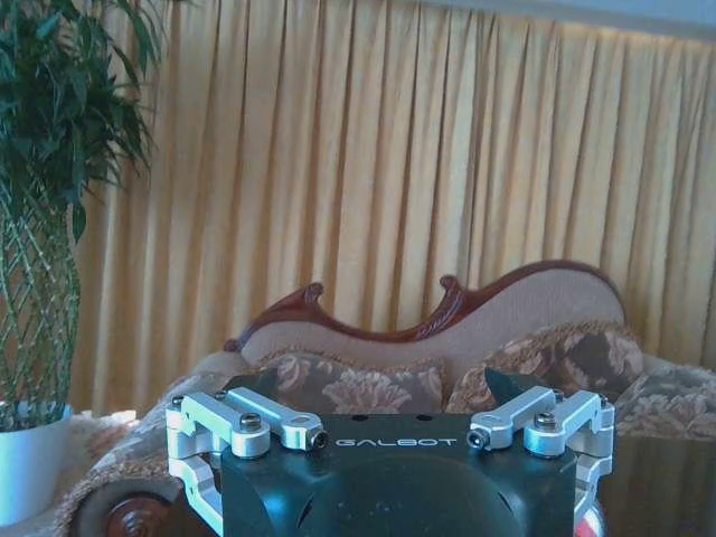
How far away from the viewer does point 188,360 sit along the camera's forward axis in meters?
2.297

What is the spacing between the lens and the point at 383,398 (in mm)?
1549

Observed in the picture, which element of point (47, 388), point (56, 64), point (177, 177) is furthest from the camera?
point (177, 177)

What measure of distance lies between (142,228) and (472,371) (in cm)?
173.9

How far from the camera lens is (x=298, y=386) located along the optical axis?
1.481 metres

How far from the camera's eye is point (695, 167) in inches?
97.97

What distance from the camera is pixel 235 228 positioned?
7.458ft

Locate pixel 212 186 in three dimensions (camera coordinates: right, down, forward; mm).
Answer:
(-754, -448, 2245)

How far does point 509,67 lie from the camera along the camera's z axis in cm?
234.8

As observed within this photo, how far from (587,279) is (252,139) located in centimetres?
171.7

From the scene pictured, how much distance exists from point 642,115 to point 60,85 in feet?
9.054

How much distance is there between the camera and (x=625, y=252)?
8.109 feet

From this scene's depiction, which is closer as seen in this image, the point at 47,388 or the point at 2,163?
the point at 2,163

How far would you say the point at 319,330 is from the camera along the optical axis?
175.7 cm

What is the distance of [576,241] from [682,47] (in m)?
1.222

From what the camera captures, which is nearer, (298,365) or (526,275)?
(298,365)

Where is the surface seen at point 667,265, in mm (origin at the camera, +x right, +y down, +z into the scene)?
(1745, -47, 2481)

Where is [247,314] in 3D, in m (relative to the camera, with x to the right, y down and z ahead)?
(-0.583, 0.213, 2.295)

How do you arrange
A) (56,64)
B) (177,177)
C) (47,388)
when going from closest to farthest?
(56,64) < (47,388) < (177,177)

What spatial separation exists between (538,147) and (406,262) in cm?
96.3

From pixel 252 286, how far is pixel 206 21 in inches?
53.08

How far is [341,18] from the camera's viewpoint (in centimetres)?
223.6
